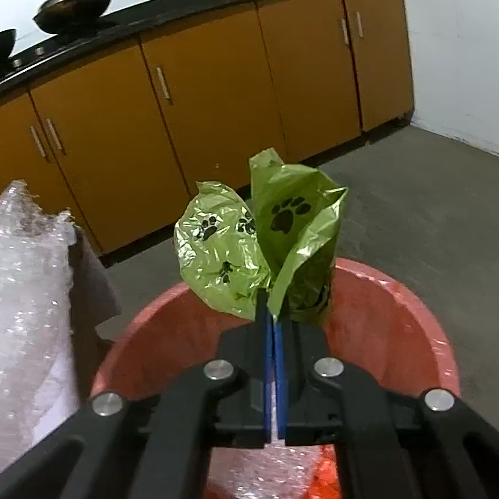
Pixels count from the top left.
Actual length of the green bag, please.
Approximately 47mm.
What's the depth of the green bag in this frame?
Approximately 122mm.
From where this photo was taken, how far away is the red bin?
Approximately 206mm.
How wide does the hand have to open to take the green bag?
Approximately 27mm.
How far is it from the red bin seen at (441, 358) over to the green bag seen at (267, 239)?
Approximately 169mm.
